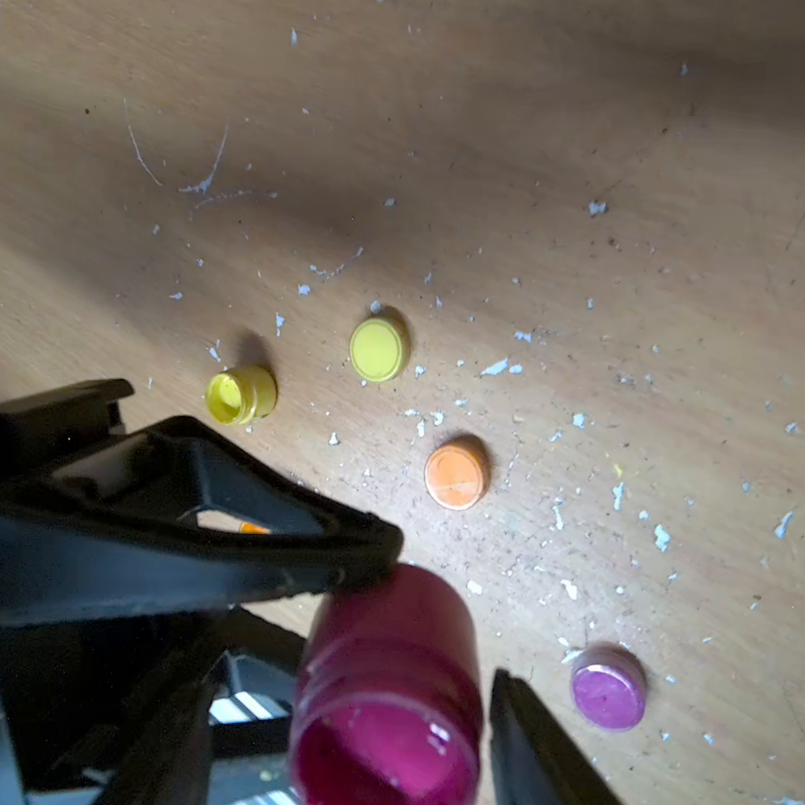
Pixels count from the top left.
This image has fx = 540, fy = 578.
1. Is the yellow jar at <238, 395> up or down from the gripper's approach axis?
Go down.
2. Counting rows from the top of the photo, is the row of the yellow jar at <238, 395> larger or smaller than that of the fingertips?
The row number is smaller for the yellow jar at <238, 395>.
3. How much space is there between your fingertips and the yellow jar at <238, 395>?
My estimate: 23.9 cm.
